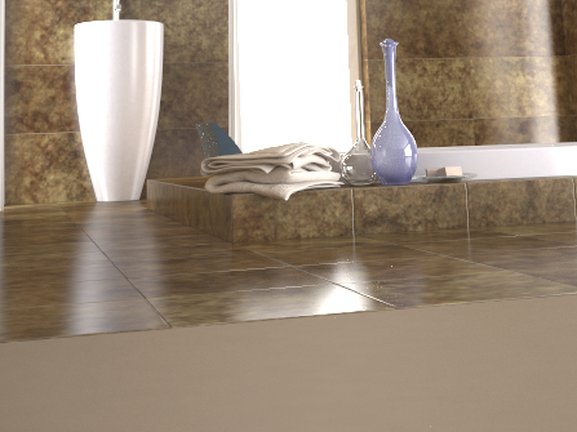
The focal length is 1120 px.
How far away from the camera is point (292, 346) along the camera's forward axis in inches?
58.7

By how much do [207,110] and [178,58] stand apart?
324mm

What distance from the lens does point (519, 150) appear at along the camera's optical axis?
11.1 feet

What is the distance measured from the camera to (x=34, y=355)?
152cm

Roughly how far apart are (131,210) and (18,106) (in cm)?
146

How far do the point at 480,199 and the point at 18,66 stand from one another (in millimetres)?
3498

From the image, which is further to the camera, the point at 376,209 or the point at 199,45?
the point at 199,45

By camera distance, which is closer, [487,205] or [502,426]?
[502,426]

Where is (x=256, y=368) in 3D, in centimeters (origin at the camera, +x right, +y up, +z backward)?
(-3, -16, -136)

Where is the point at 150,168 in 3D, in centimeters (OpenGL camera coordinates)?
(-74, 26, -620)

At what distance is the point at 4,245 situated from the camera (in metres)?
3.30

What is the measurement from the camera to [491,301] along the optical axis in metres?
1.79

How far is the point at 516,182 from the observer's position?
3.24 m

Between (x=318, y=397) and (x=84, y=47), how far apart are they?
4.78m

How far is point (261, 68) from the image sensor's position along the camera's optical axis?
6283mm

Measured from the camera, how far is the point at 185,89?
6.22m

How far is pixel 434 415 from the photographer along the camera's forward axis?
109cm

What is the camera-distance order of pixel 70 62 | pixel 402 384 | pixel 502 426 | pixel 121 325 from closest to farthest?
pixel 502 426, pixel 402 384, pixel 121 325, pixel 70 62

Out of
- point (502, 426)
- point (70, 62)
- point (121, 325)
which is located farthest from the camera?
point (70, 62)

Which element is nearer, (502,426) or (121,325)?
(502,426)

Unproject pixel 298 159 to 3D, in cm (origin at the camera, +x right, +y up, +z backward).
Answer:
(3, 15, -305)

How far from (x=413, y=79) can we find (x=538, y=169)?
3.19m

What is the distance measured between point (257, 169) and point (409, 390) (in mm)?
1893
